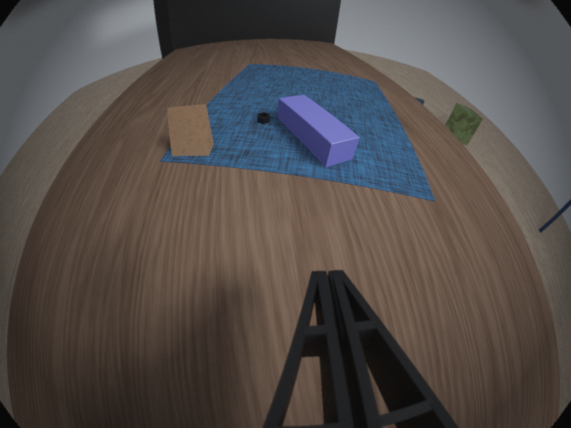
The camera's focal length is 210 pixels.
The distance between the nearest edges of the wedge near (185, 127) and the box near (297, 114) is 9.1 cm.
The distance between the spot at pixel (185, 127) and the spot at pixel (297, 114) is 12.1 cm.
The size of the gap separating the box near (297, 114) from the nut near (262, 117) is 1.1 cm.
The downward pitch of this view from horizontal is 55 deg.
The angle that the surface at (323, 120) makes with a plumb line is 90 deg.
